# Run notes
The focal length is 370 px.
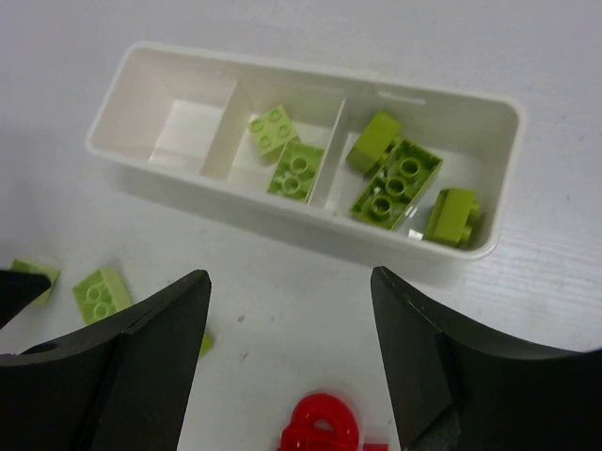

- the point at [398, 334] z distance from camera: 10.8 centimetres
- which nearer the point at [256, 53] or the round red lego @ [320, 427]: the round red lego @ [320, 427]
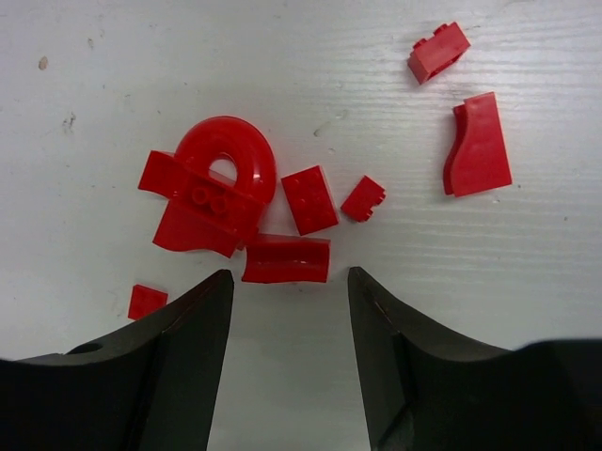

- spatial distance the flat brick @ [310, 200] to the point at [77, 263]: 11.5 centimetres
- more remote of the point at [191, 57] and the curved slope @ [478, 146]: the point at [191, 57]
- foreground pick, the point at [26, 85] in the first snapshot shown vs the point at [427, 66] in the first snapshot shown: the point at [427, 66] in the first snapshot shown
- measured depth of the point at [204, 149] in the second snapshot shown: 14.6 centimetres
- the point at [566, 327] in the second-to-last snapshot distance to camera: 22.7 centimetres
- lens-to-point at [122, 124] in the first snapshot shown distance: 29.5 centimetres
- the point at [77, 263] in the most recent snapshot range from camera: 17.1 centimetres
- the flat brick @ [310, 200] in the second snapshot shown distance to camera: 14.2 centimetres
